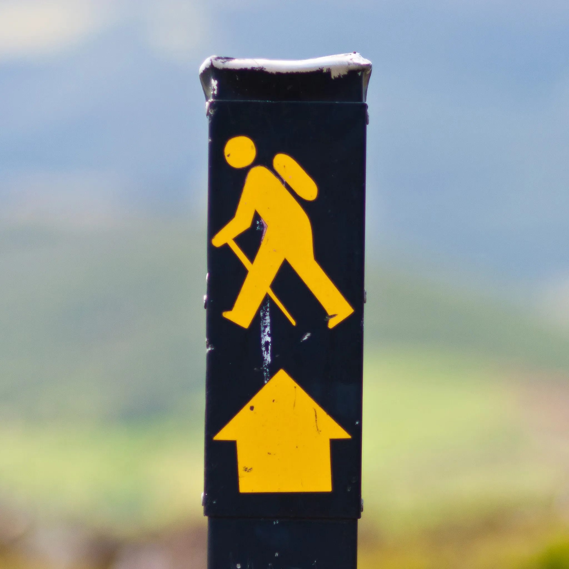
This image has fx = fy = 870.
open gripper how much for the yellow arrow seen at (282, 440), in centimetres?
7.7 cm

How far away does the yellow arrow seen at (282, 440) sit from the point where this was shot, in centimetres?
53.9 cm

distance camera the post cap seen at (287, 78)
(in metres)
0.540 m

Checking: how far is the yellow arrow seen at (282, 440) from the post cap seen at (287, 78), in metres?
0.224 m

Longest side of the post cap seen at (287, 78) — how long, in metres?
0.105 m

